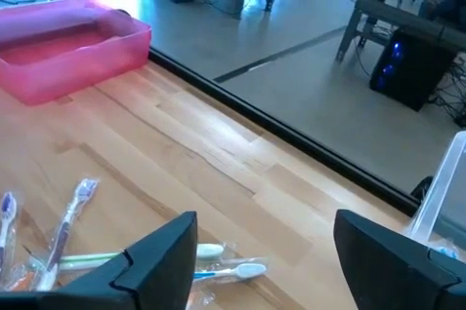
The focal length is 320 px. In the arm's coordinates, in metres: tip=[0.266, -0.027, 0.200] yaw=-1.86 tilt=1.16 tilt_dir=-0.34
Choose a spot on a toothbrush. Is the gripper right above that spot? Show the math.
Toothbrush: pixel (7, 214)
Spot straight below the gripper: below the picture
Offset right in the picture ~ -0.234 m
Offset up in the picture ~ 0.136 m
Picture right, in the arm's axes = (cos(yaw), sin(yaw)) = (cos(-1.86), sin(-1.86)) = (-0.285, -0.958)
Picture up, in the arm's axes = (-sin(yaw), cos(yaw)) = (0.958, -0.285)
Move = offset right * picture right + offset up * picture up = -0.234 * (-0.285, -0.958) + 0.136 * (0.958, -0.285) = (0.197, 0.185) m
Target = tip + move = (0.266, -0.027) + (0.197, 0.185) = (0.463, 0.158) m
Length of the move = sqrt(0.197**2 + 0.185**2) = 0.270 m
Lined up (within 0.02 m)? 0.270 >= 0.02, so no
